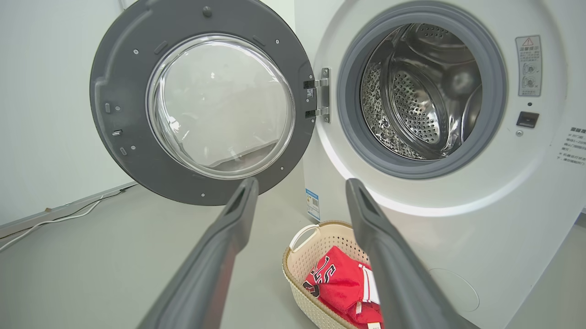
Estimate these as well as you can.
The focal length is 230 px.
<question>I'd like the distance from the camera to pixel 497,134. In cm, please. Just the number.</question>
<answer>33.5</answer>
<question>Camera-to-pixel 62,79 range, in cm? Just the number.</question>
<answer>82.6</answer>
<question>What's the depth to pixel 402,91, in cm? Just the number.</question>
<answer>50.8</answer>
